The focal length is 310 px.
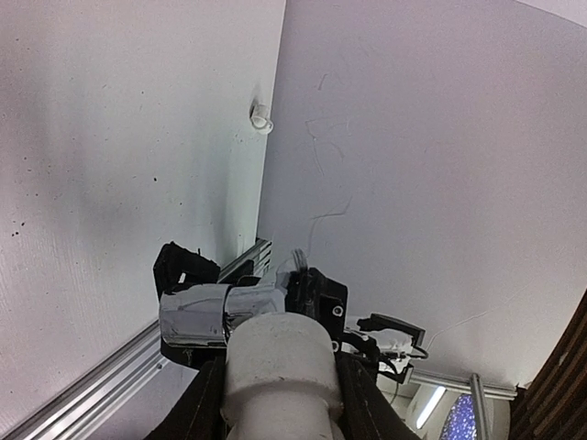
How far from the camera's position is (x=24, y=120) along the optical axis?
0.696 ft

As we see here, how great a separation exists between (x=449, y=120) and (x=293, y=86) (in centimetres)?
38.4

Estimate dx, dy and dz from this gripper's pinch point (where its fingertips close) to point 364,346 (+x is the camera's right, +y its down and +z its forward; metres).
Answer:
(0.094, 0.105, 0.249)

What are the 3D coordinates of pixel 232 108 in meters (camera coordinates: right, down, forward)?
(-0.102, -0.203, 0.569)

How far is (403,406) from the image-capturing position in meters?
5.12

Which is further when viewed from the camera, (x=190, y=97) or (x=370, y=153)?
(x=370, y=153)

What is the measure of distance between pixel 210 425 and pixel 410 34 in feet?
2.55

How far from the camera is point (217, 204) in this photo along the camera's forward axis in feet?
1.99

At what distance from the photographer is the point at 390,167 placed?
2.319 feet

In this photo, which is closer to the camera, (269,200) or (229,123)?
(229,123)

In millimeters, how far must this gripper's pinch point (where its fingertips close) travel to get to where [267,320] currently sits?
19

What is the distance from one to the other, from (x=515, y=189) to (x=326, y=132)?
0.49 meters

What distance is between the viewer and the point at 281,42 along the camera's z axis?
70.9 centimetres

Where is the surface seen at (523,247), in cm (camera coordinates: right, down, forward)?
(59.6, 8.4, 62.6)

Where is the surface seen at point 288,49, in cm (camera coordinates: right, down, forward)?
(0.6, -41.2, 70.8)

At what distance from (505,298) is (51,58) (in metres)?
1.00

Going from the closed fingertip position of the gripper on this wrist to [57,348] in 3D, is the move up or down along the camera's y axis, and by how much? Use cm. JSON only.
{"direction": "down", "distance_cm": 11.3}

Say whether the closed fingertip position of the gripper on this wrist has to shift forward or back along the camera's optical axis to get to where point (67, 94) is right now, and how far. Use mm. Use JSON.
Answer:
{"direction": "forward", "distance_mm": 157}

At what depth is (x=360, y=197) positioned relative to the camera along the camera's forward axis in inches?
29.62

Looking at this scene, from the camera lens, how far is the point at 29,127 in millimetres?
220

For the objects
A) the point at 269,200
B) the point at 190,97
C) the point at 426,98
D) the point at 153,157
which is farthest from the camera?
the point at 269,200

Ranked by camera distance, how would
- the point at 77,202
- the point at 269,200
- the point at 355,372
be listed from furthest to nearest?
the point at 269,200 → the point at 77,202 → the point at 355,372

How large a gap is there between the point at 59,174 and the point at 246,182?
18.14 inches

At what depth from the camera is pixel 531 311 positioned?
647 millimetres

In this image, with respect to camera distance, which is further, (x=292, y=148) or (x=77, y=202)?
(x=292, y=148)

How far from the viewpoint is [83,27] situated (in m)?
0.24

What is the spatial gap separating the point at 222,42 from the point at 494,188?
663mm
